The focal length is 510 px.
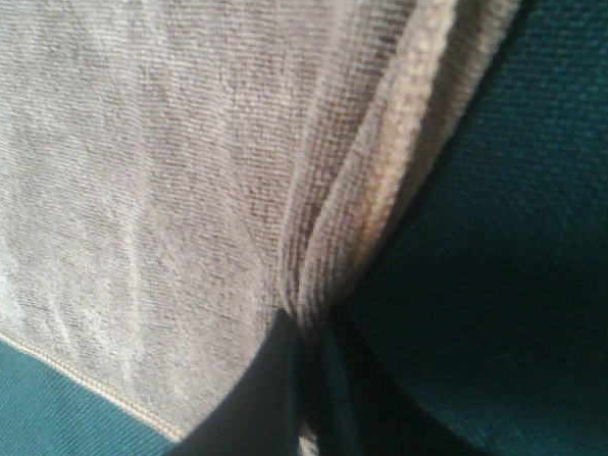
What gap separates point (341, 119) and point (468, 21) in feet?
0.095

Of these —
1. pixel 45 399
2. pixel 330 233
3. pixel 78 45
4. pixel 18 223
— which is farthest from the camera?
pixel 45 399

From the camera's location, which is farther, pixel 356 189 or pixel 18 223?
pixel 18 223

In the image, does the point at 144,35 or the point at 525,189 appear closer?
the point at 525,189

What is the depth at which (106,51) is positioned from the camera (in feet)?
0.414

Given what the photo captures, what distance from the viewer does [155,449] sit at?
0.170 meters

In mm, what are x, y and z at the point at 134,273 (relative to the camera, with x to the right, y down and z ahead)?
(-49, 13, 148)

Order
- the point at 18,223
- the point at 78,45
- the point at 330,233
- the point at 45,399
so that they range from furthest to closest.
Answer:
the point at 45,399
the point at 18,223
the point at 78,45
the point at 330,233

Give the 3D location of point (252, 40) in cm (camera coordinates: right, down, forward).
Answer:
(-1.1, -3.9, 10.6)

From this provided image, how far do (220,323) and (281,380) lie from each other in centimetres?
5.4

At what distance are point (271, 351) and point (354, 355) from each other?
0.60 inches

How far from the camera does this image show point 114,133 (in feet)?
0.438

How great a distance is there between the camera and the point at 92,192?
145mm

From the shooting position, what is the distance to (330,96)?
100 millimetres

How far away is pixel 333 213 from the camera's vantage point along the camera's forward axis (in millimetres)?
105

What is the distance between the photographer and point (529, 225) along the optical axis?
0.092m

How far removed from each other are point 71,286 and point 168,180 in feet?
0.189

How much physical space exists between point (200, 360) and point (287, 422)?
2.86 inches

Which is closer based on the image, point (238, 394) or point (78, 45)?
point (238, 394)

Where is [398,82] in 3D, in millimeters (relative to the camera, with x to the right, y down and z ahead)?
(17, -26, 91)

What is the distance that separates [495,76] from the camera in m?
0.087

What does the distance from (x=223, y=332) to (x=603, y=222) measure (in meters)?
0.092

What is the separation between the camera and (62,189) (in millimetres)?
150
